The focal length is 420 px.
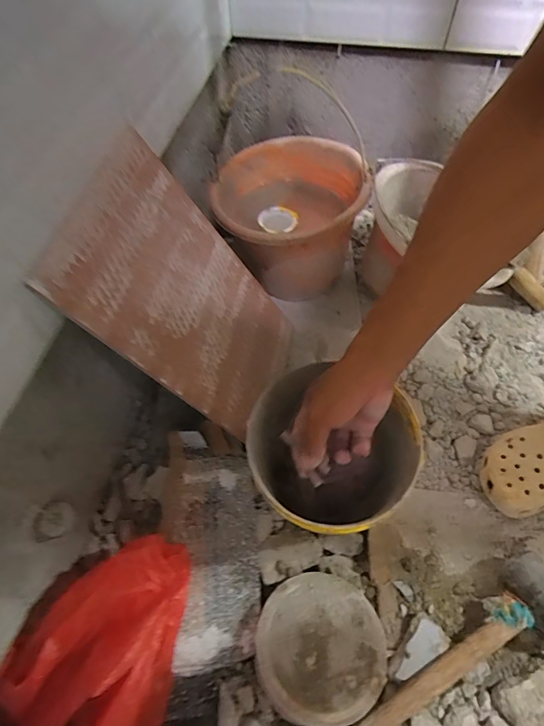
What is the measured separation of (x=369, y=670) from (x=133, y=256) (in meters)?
0.546

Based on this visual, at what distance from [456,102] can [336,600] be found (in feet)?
3.210

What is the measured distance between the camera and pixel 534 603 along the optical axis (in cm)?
49.9

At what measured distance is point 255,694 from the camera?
1.646 feet

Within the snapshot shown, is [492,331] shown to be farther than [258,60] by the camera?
No

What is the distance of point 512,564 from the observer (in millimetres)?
530

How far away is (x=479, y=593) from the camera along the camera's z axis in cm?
55.1

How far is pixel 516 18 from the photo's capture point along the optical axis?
75.0 centimetres

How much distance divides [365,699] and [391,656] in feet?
0.201

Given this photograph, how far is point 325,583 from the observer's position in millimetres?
540

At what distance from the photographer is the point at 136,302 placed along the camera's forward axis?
463 millimetres

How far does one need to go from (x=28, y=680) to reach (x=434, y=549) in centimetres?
49.9

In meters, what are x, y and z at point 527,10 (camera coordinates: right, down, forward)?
(0.450, -0.621, 0.740)

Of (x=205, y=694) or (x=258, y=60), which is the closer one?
(x=205, y=694)

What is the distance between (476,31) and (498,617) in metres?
0.957

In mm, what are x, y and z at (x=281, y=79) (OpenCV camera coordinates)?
(22, -623, 921)

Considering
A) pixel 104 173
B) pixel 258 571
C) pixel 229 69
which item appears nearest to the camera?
pixel 104 173

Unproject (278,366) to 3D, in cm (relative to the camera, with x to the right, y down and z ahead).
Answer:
(1.1, 0.5, 70.5)

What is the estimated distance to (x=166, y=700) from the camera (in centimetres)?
46.5

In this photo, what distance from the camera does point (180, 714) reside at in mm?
473

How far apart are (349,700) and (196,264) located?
54.6 centimetres

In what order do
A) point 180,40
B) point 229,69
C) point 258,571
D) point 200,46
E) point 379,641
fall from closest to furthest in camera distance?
point 379,641 < point 258,571 < point 180,40 < point 200,46 < point 229,69

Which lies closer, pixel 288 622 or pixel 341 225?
pixel 288 622
